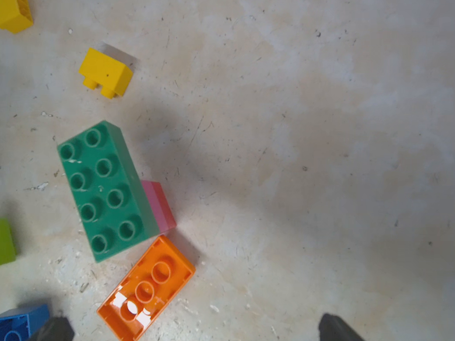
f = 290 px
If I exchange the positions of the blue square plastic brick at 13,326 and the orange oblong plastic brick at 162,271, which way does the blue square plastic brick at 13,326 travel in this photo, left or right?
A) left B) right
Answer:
B)
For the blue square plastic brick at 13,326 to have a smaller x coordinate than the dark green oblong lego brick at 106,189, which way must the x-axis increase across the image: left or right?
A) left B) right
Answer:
B)
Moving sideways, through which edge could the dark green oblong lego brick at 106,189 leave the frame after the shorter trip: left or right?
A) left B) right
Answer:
A)
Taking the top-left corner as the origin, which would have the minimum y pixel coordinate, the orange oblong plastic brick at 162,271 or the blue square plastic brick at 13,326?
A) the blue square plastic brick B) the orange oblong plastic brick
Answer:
B)
